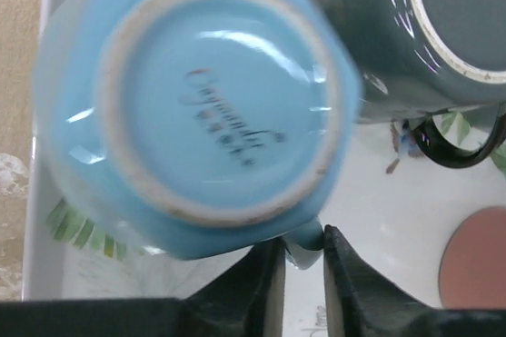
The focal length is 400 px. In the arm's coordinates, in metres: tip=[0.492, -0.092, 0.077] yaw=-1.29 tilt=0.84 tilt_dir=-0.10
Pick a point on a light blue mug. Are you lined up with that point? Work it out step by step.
Light blue mug: at (197, 91)
Where the gripper would land if lowered vertically: (303, 255)
Error right in the image ≈ -0.042 m
Error up in the image ≈ 0.051 m
Image right, in the arm's axes = (cos(yaw), sin(yaw)) = (cos(-1.29), sin(-1.29)) = (0.277, -0.961)
Image up, in the arm's axes = (-sin(yaw), cos(yaw)) = (0.961, 0.277)
Move = error right · image right + error up · image up = -0.042 · (0.277, -0.961) + 0.051 · (0.961, 0.277) = (0.037, 0.054) m
Target = tip + move = (0.492, -0.092) + (0.037, 0.054) = (0.529, -0.038) m
Distance to move = √(0.037² + 0.054²) = 0.065 m
Lined up (within 0.02 m)? 0.065 ≥ 0.02, so no
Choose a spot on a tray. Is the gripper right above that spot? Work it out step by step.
Tray: at (403, 200)
Where the gripper would land if lowered vertically: (303, 255)
Error right in the image ≈ 0.084 m
Error up in the image ≈ 0.013 m
Image right, in the arm's axes = (cos(yaw), sin(yaw)) = (cos(-1.29), sin(-1.29)) = (0.277, -0.961)
Image up, in the arm's axes = (-sin(yaw), cos(yaw)) = (0.961, 0.277)
Move = error right · image right + error up · image up = 0.084 · (0.277, -0.961) + 0.013 · (0.961, 0.277) = (0.036, -0.077) m
Target = tip + move = (0.492, -0.092) + (0.036, -0.077) = (0.528, -0.169) m
Distance to move = √(0.036² + (-0.077)²) = 0.085 m
Lined up (within 0.02 m)? 0.085 ≥ 0.02, so no
